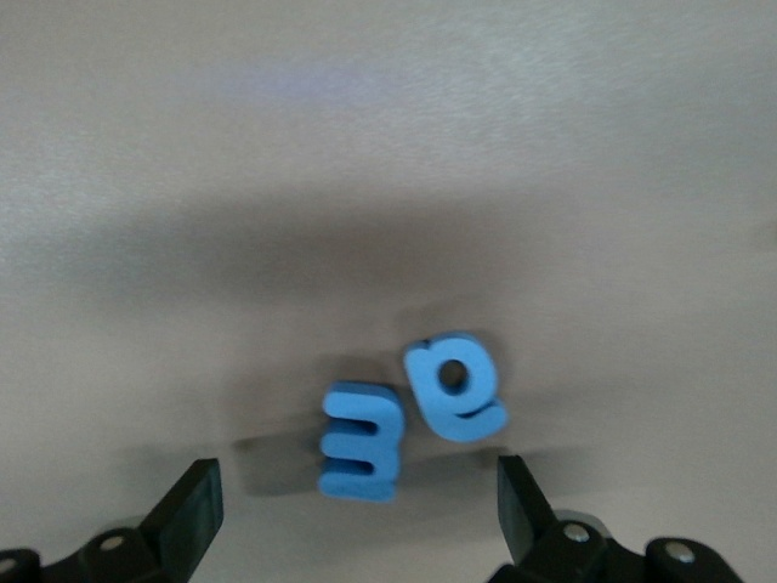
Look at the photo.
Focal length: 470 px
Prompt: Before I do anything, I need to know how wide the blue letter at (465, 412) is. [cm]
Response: 2.3 cm

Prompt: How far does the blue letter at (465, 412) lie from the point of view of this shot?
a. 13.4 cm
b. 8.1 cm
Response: a.

